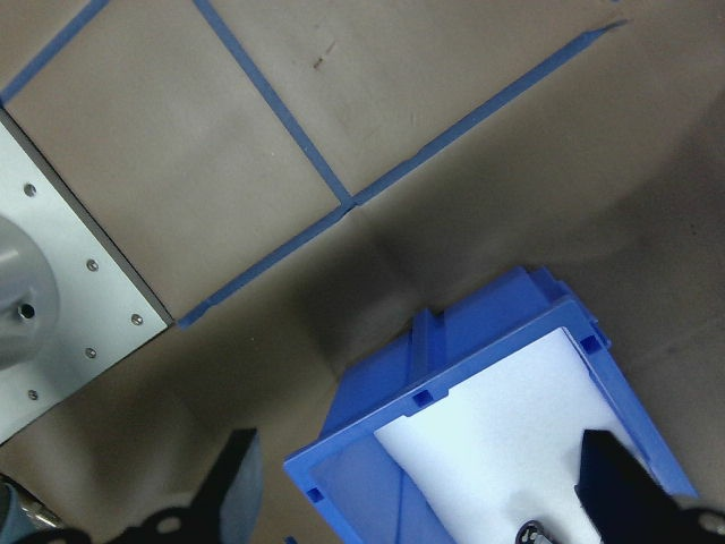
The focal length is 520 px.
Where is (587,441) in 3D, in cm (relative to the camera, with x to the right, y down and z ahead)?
(5.7, 4.3, 13.5)

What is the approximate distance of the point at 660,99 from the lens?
372 mm

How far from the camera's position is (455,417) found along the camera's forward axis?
0.445 metres

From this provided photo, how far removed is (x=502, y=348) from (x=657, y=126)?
0.713 ft

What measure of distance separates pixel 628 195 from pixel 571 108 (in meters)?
0.078

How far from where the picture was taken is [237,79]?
1.331ft

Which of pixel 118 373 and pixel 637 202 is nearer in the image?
pixel 637 202

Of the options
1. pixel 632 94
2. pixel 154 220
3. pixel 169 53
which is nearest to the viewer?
pixel 632 94

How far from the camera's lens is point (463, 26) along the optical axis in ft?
1.235

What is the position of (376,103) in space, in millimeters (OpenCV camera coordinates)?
(7, -128, 397)

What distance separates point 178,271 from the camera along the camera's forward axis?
453mm

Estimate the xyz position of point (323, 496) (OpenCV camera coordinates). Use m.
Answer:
(-0.028, 0.145, 0.338)

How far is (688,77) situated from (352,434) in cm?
33.5

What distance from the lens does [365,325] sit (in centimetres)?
44.4

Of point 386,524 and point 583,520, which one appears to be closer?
point 386,524

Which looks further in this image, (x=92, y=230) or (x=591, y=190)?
(x=92, y=230)

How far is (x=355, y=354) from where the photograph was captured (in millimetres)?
452

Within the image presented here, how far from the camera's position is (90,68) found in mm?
417

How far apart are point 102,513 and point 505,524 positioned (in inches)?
15.67

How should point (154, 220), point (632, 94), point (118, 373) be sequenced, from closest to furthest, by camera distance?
point (632, 94) → point (154, 220) → point (118, 373)

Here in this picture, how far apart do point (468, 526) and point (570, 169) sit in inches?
12.60

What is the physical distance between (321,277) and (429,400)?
0.167 meters

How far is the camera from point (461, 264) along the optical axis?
0.421 metres
